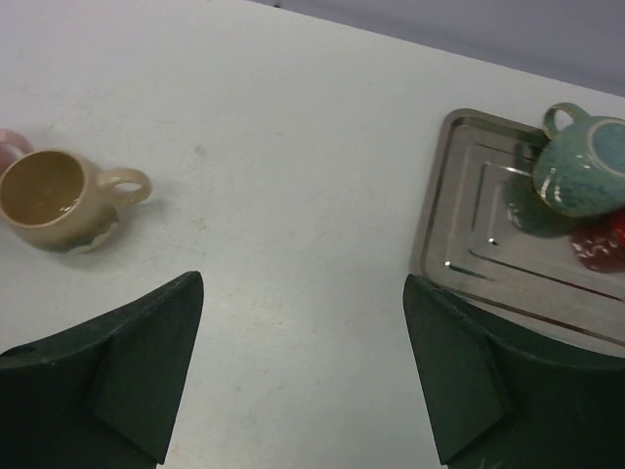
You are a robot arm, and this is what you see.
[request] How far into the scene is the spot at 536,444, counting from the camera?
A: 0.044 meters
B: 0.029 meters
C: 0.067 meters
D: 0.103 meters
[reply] C: 0.067 meters
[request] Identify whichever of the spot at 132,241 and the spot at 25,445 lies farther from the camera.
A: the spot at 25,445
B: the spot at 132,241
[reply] B: the spot at 132,241
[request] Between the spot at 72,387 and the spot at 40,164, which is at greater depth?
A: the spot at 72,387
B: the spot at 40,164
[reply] B: the spot at 40,164
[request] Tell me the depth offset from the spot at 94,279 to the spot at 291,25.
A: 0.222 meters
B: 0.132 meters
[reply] B: 0.132 meters
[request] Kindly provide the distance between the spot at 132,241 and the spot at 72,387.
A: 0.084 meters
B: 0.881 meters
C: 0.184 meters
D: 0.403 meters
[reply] D: 0.403 meters
